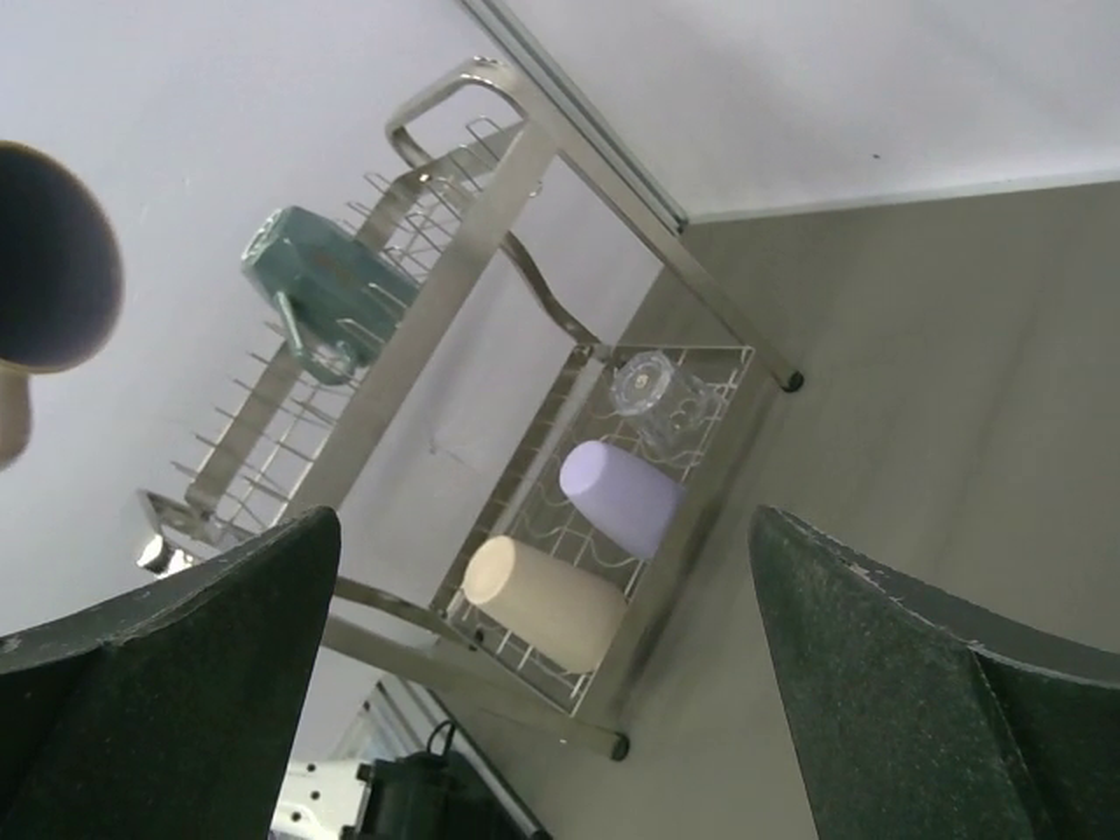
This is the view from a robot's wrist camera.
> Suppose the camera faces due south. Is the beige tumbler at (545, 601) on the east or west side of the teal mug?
west
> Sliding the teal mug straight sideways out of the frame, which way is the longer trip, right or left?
right
